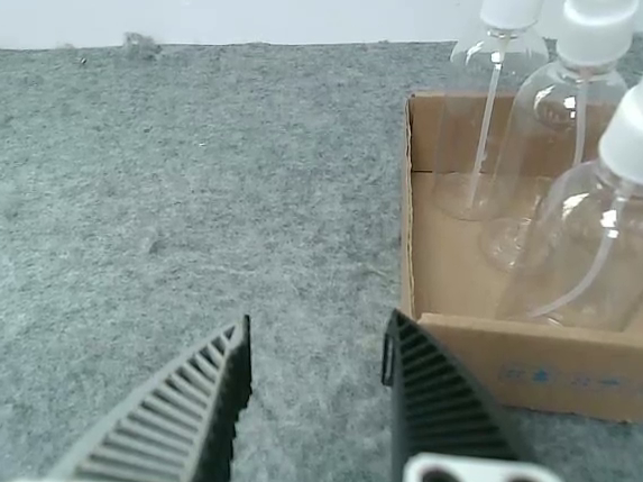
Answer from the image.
1. Please compare the surface at 276,174 and the surface at 128,103 and say which is nearer to the camera.
the surface at 276,174
2. Need depth of the surface at 452,327 from the camera.
200 millimeters
3. Quick one: the surface at 201,184 nearer the lens than the surface at 288,460?
nope
4. Need depth of the surface at 248,264 from the camera.
307 millimeters
5. Give me the depth of the surface at 245,255.
312 millimeters
6. What distance is there between the surface at 128,103 and the surface at 245,255?
208 millimeters
